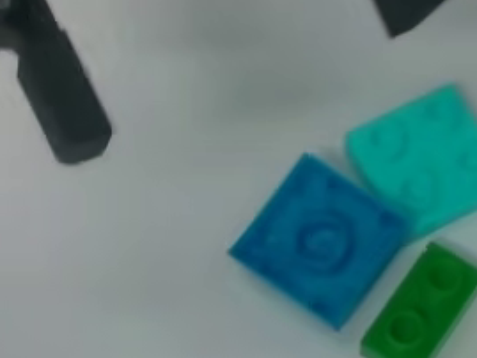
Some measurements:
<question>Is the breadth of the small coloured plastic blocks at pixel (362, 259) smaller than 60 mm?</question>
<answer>yes</answer>
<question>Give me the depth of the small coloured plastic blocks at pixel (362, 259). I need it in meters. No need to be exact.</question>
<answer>about 0.25 m</answer>
